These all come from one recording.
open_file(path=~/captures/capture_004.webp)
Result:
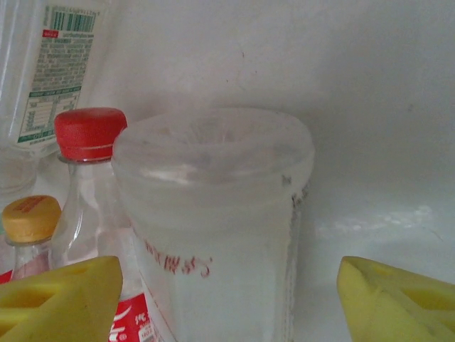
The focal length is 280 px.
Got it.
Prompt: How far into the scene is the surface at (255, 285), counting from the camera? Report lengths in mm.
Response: 83

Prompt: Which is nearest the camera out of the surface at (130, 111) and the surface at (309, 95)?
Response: surface at (309, 95)

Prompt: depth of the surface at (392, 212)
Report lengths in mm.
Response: 117

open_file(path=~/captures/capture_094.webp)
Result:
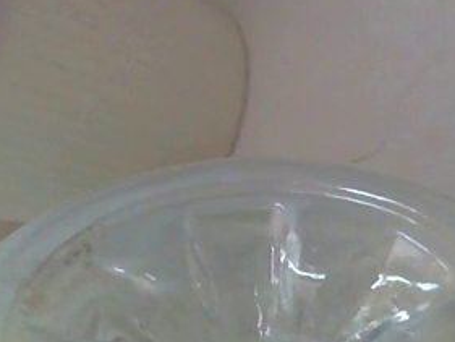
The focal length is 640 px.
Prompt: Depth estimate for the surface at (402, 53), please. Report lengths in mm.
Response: 379

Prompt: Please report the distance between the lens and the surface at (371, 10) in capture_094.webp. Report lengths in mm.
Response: 410

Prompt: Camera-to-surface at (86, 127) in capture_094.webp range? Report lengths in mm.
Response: 415

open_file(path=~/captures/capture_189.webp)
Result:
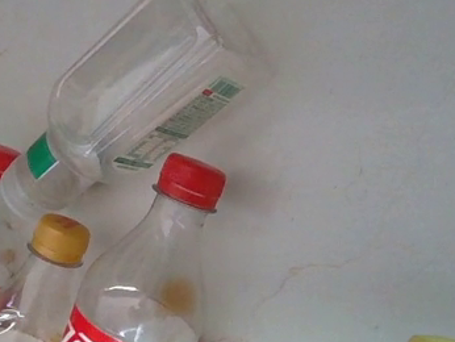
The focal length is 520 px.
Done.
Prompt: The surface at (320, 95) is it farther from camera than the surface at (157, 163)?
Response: no

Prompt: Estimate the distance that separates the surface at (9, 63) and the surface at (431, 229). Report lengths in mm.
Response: 301

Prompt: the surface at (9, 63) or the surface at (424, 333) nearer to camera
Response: surface at (424, 333)

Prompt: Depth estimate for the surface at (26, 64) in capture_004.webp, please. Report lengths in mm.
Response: 111

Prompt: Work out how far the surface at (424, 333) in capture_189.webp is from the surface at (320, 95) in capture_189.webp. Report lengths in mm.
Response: 112

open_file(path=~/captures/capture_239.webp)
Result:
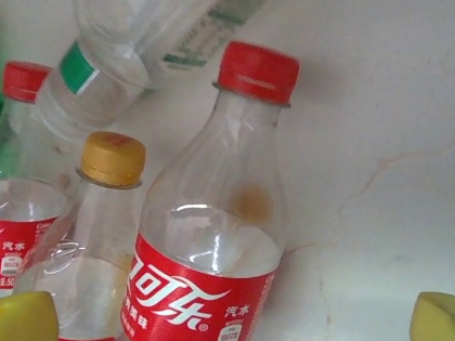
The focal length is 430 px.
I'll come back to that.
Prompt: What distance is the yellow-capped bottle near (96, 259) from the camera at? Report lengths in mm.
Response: 209

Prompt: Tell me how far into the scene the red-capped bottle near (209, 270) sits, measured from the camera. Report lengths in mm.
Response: 159

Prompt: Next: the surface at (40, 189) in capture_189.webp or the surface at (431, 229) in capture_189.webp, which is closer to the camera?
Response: surface at (431, 229) in capture_189.webp

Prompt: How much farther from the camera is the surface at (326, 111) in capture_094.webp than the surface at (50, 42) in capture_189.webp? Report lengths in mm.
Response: 76

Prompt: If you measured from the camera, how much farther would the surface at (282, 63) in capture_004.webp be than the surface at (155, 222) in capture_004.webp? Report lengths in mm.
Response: 37

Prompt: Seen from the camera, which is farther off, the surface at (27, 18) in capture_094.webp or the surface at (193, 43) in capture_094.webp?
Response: surface at (193, 43) in capture_094.webp

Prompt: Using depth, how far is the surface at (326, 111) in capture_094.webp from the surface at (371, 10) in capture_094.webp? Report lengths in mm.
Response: 71

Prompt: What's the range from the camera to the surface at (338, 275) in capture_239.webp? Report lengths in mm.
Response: 190

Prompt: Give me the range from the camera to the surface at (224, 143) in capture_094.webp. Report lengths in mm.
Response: 483

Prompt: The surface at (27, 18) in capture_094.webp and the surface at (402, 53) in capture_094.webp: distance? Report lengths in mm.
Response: 230

